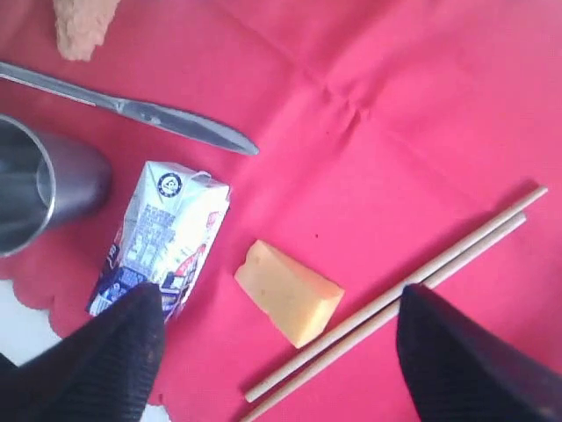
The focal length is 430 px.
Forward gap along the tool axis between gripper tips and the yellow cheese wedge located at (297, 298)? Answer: 11.9 cm from the fingertips.
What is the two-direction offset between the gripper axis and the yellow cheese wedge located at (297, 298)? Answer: Shift 1.0 cm to the right and 7.5 cm down.
